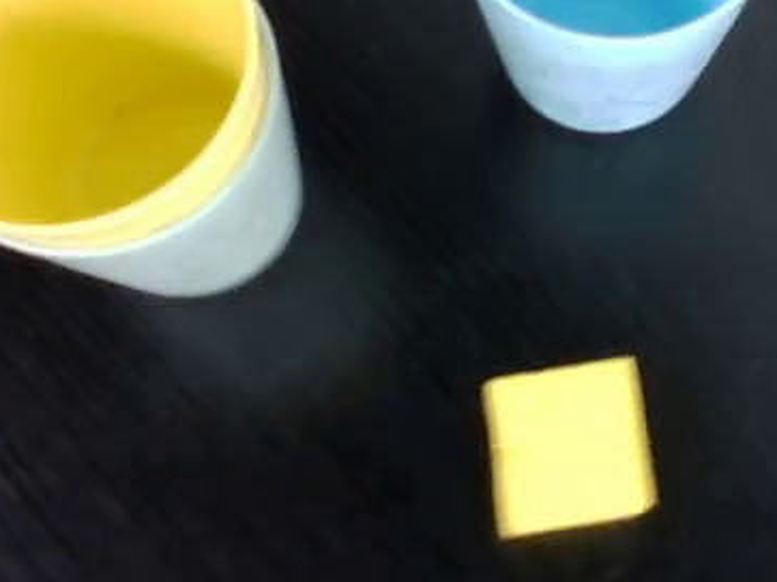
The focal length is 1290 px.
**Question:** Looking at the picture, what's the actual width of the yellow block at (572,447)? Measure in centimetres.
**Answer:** 4.1 cm.

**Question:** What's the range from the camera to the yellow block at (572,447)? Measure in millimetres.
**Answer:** 332 mm.

